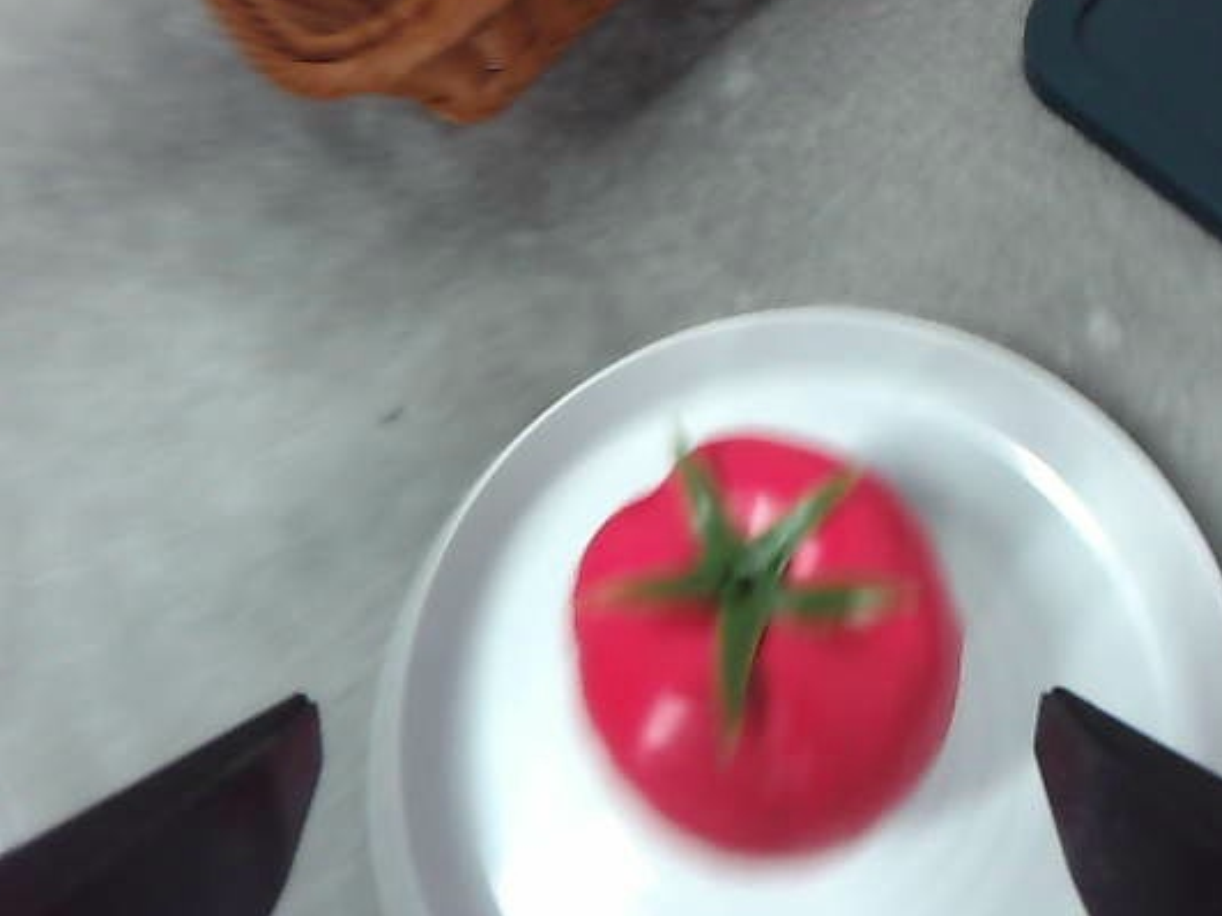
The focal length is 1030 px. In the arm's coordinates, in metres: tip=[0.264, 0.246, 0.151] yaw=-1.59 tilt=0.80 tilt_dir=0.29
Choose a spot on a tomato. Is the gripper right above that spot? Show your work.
Tomato: at (765, 643)
Where the gripper would land: (786, 778)
Offset right in the image ≈ -0.001 m
Offset up in the image ≈ 0.022 m
Image right, in the arm's axes = (cos(yaw), sin(yaw)) = (cos(-1.59), sin(-1.59)) = (-0.019, -1.000)
Image up, in the arm's axes = (-sin(yaw), cos(yaw)) = (1.000, -0.019)
Move = offset right * image right + offset up * image up = -0.001 * (-0.019, -1.000) + 0.022 * (1.000, -0.019) = (0.022, 0.001) m
New position = tip + move = (0.264, 0.246) + (0.022, 0.001) = (0.286, 0.247) m
Length of the move = sqrt(0.022^2 + 0.001^2) = 0.022 m
Lined up (within 0.02 m)? 0.022 >= 0.02, so no
